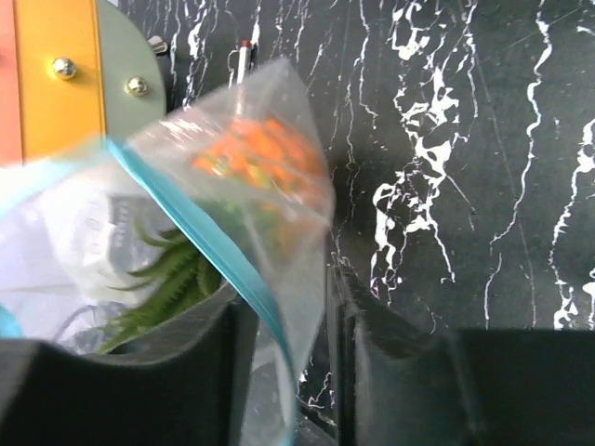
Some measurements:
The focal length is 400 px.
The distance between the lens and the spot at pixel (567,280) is 222 millimeters.
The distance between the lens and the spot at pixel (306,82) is 368 millimeters.
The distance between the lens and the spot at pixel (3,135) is 399 millimeters.
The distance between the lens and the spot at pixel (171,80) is 550 millimeters.
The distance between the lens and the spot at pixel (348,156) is 336 millimeters.
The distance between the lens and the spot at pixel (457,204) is 268 millimeters.
